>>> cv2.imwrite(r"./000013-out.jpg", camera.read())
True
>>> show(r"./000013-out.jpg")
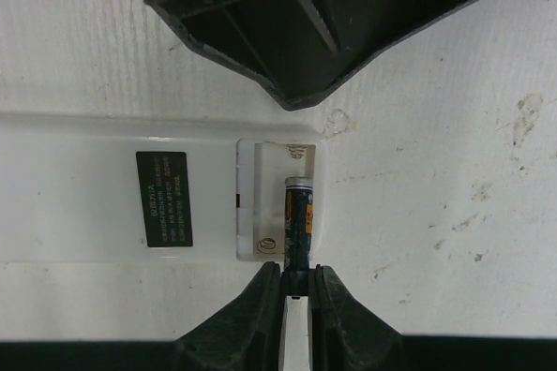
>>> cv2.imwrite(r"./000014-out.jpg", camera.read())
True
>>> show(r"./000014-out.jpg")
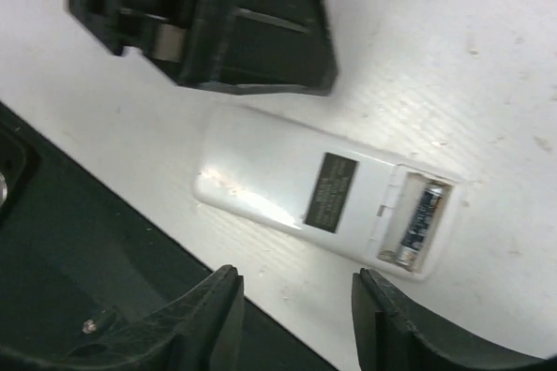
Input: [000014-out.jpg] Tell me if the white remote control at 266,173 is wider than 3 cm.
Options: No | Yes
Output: Yes
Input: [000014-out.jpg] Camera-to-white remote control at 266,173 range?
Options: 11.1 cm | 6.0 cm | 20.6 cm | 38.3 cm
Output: 20.6 cm
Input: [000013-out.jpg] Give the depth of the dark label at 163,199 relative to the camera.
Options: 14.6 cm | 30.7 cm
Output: 14.6 cm
